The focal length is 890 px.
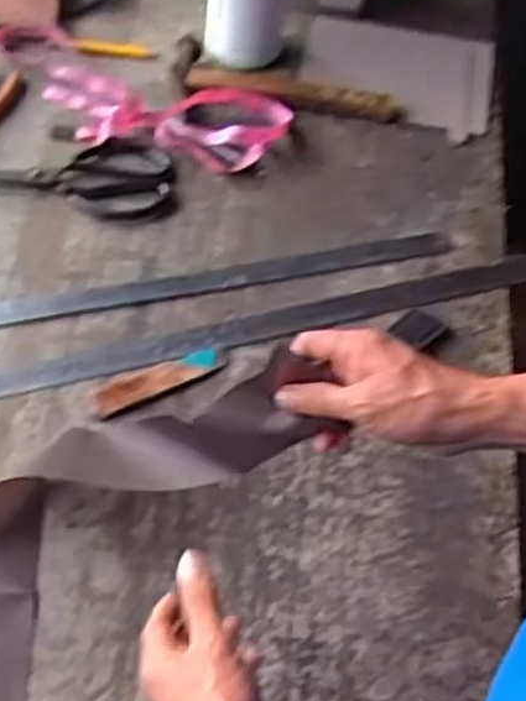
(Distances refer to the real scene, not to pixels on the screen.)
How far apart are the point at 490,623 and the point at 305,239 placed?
0.412 m

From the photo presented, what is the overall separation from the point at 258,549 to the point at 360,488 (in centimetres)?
10.5

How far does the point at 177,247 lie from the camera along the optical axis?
88.6cm

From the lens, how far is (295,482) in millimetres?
736

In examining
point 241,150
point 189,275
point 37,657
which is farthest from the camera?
point 241,150

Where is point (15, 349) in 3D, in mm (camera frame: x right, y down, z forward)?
(-222, -1, 782)

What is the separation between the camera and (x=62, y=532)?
0.676m

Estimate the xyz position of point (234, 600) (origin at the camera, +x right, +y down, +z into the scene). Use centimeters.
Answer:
(-2.1, 18.9, 65.9)

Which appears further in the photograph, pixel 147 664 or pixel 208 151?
pixel 208 151

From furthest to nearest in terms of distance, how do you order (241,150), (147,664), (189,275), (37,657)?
(241,150) > (189,275) > (37,657) > (147,664)

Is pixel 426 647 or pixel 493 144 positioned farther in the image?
pixel 493 144

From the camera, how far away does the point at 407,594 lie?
0.686 m

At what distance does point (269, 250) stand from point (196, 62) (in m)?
0.288

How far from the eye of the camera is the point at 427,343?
83.5 cm

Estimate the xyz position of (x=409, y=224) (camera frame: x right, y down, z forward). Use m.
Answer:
(0.145, -0.125, 0.936)

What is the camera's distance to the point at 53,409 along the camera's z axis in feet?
2.431

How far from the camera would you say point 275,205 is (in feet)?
3.067

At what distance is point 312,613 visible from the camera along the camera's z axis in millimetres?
665

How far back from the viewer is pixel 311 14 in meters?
1.127

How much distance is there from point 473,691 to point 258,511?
207 mm

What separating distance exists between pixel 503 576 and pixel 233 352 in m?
0.294

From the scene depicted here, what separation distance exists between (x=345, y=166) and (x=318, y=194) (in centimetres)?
4.7
